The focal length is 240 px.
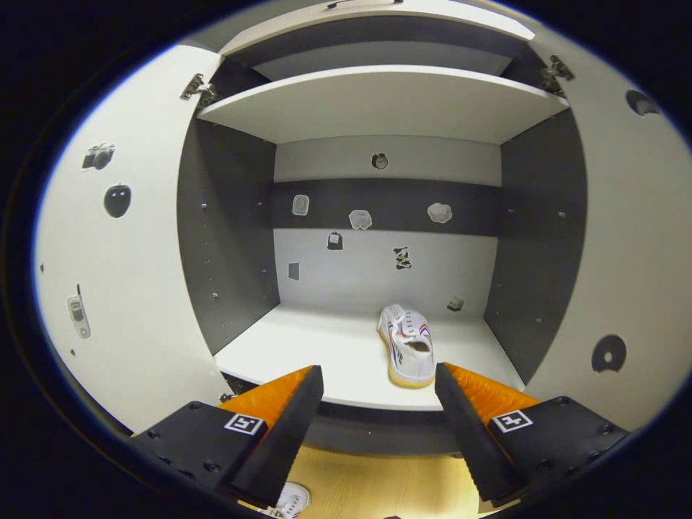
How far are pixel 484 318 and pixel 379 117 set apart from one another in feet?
1.659

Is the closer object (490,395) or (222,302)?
(490,395)

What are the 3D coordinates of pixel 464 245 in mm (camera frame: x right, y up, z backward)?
(236, 33, -415)

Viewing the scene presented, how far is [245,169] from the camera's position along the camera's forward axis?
383 millimetres

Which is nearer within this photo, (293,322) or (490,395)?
(490,395)

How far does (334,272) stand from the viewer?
505 millimetres

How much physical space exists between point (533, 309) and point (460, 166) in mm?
326

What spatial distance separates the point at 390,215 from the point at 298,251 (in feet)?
0.730

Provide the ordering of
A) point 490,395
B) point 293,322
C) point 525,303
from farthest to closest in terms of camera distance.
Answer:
point 293,322 → point 525,303 → point 490,395

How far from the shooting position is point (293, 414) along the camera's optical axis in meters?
0.085

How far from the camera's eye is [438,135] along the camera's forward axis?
359 millimetres

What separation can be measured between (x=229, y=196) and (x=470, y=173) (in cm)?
45.3

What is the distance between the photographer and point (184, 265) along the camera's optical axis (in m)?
0.267

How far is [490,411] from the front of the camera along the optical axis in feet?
0.212

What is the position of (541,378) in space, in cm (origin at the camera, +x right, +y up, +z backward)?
(21.5, -15.4, -15.3)

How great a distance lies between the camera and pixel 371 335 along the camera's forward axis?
403 millimetres

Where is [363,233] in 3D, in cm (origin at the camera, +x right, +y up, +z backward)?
(3.5, 5.9, -46.5)

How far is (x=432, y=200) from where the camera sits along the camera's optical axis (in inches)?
16.16

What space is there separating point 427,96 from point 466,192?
237mm

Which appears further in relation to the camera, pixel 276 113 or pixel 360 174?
pixel 360 174

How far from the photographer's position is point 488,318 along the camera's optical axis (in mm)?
405

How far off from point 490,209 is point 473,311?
10.12 inches

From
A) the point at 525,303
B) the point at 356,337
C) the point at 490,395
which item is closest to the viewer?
the point at 490,395
